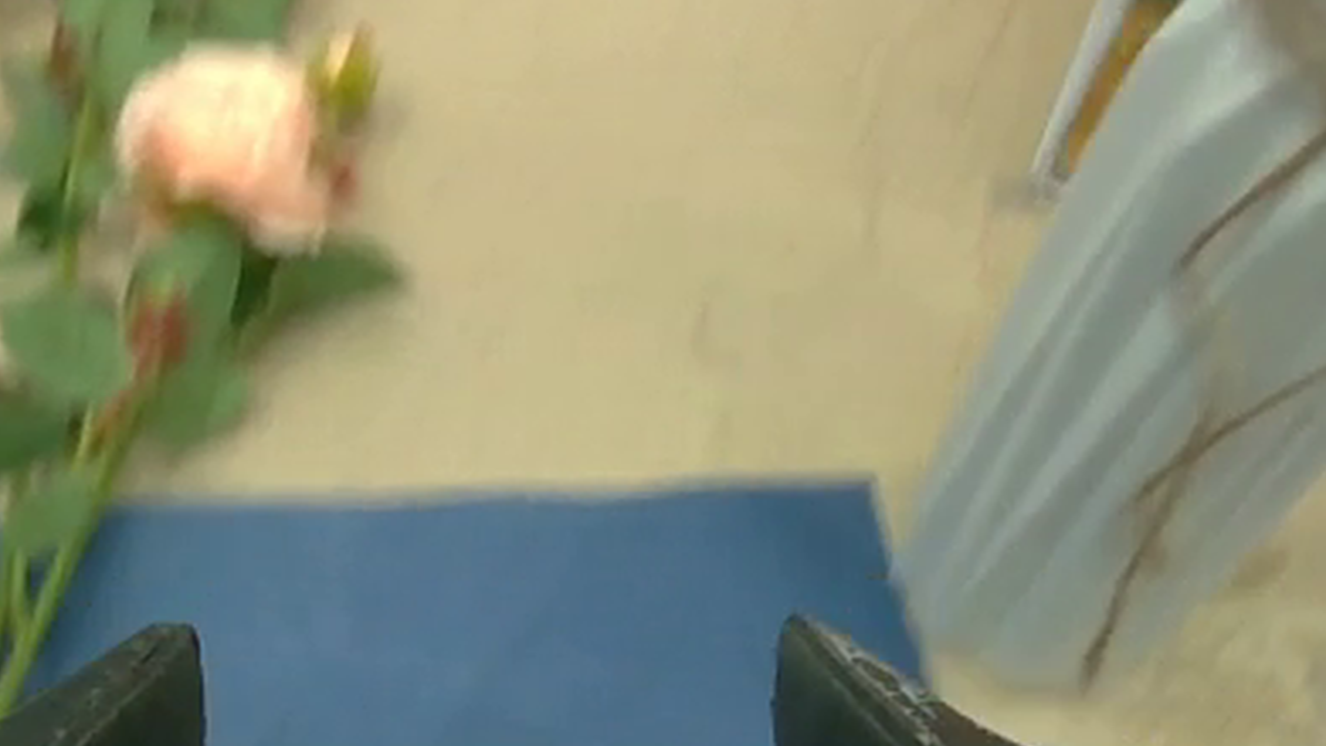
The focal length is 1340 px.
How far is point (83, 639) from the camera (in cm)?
38.8
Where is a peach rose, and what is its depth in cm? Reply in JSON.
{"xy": [218, 130], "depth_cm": 41.4}
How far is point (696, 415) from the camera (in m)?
0.441
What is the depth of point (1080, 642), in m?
0.348
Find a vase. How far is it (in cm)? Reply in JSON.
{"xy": [1310, 181], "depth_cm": 22.7}
